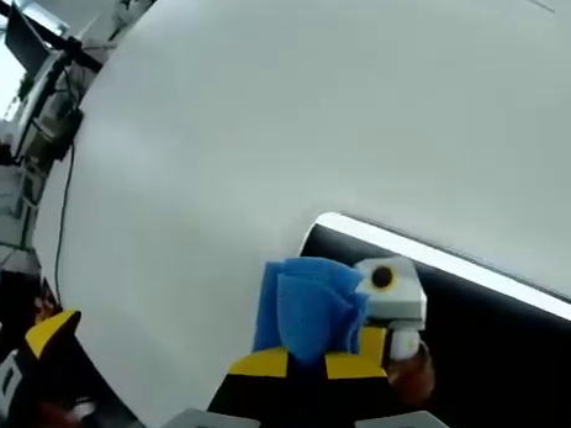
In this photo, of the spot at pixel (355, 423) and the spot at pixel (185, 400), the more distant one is the spot at pixel (185, 400).
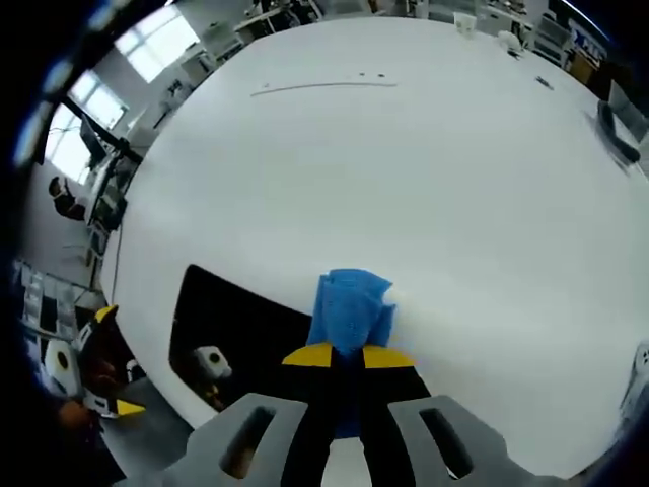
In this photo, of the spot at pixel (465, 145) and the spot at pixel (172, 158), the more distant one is the spot at pixel (172, 158).
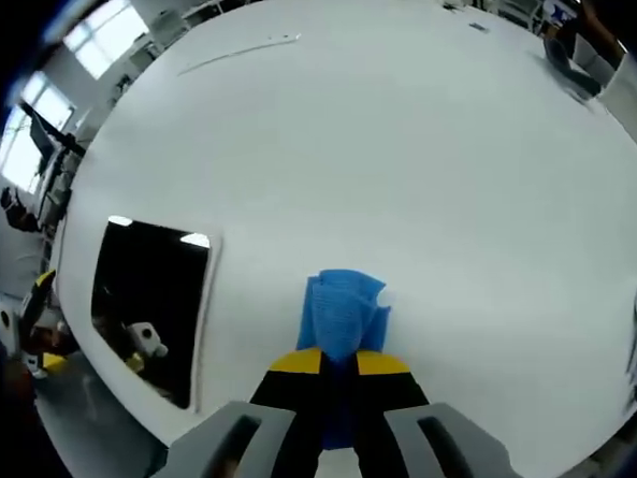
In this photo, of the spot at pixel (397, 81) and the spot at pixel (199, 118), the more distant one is the spot at pixel (199, 118).
